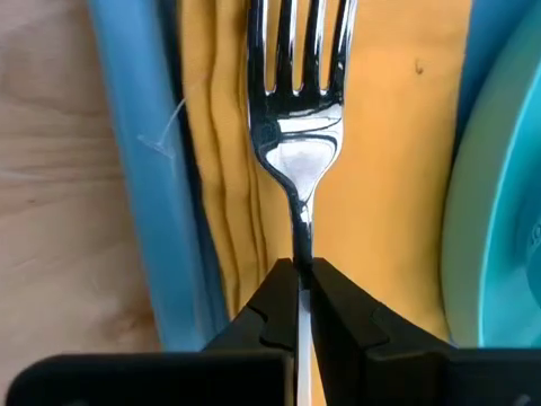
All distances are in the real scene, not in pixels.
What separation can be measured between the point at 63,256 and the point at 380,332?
0.265ft

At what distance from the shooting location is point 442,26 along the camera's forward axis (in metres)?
0.140

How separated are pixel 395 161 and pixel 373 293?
5.6 cm

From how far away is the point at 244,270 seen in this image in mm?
109

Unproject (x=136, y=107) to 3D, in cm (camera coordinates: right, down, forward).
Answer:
(-2.9, -2.0, 7.8)

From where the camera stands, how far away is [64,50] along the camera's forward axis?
3.32 inches

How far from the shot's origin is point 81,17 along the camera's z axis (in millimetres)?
85

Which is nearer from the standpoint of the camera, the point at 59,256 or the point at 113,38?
the point at 113,38

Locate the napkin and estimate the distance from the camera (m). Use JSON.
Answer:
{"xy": [384, 169], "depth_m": 0.145}

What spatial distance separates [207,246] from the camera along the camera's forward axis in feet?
0.346

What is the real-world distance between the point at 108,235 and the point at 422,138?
125 mm

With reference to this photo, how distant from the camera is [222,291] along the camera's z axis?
0.111 meters

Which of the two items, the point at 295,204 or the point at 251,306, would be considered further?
the point at 295,204

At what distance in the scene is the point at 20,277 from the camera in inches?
3.58

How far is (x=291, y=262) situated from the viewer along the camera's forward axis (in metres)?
0.104

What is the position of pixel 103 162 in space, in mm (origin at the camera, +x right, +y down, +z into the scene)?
(-44, -11, 95)

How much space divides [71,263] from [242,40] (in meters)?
0.073

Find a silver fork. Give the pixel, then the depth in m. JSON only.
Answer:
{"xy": [296, 124], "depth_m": 0.094}
